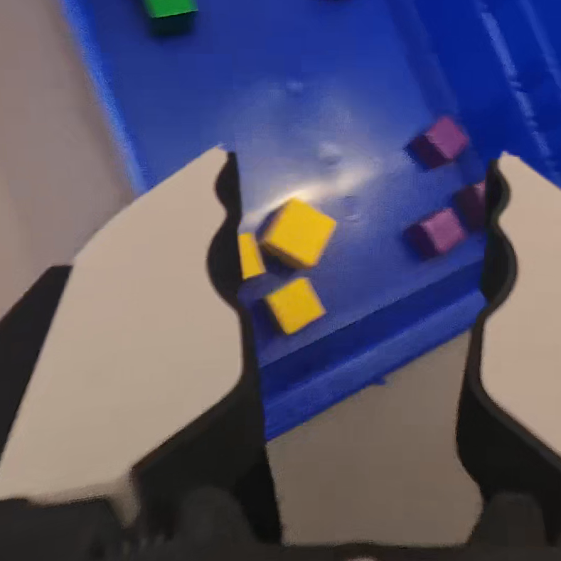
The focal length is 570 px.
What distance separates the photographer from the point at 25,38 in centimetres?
27.4

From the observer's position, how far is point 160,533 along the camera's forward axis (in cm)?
7.5

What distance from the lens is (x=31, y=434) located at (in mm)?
74

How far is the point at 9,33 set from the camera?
0.893ft

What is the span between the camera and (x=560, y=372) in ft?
0.238

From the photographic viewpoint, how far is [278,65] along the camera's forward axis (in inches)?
11.86

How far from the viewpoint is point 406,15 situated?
0.322 meters

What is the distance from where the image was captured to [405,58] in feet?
1.051

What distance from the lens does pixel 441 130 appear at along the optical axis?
0.300 m
